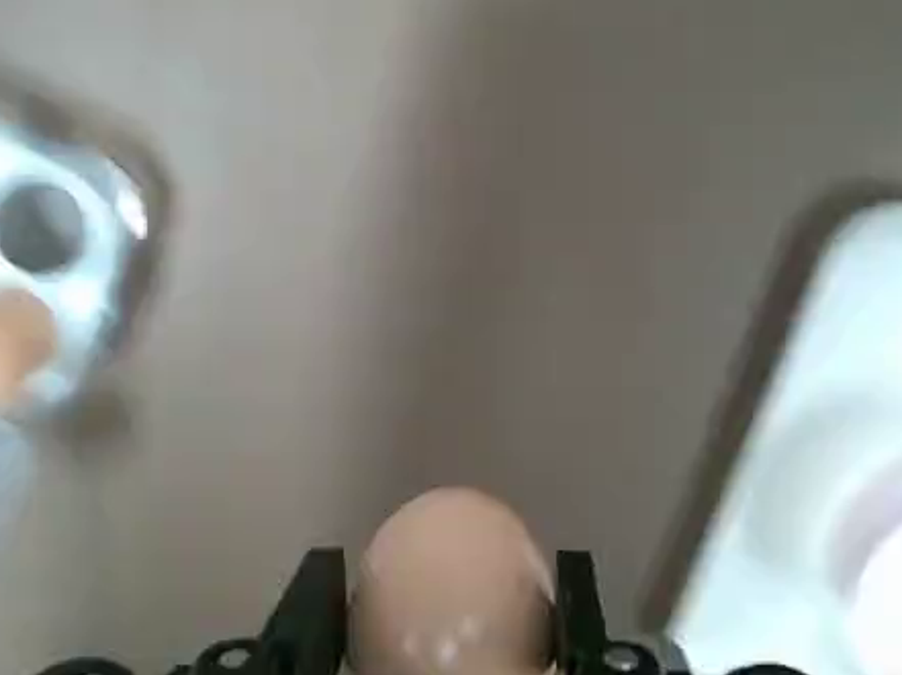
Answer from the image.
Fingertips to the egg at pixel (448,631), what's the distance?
17 mm

